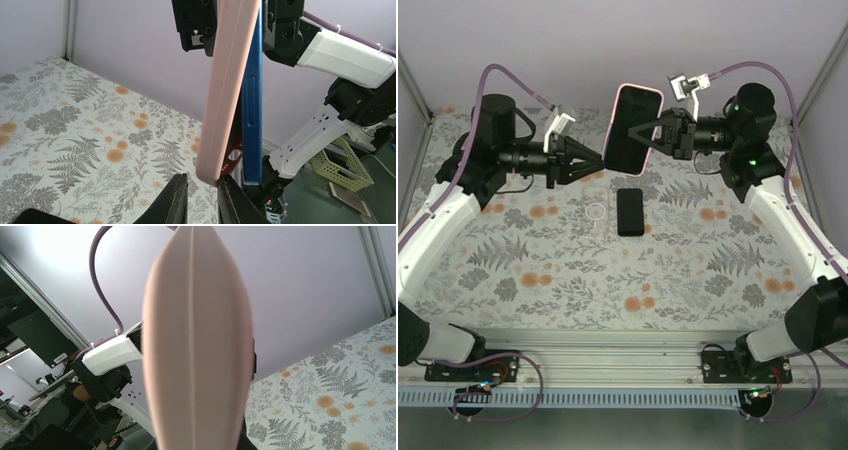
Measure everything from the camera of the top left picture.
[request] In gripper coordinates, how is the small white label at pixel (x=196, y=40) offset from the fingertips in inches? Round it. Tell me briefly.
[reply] Roughly 0 inches left, 2 inches up and 5 inches forward.
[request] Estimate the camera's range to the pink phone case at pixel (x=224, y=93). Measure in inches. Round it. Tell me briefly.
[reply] 3 inches from the camera.
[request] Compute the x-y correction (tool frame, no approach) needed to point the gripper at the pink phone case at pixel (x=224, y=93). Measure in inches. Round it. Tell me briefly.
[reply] 0 inches right and 2 inches up should do it.
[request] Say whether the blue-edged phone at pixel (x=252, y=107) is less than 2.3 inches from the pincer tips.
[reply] Yes.
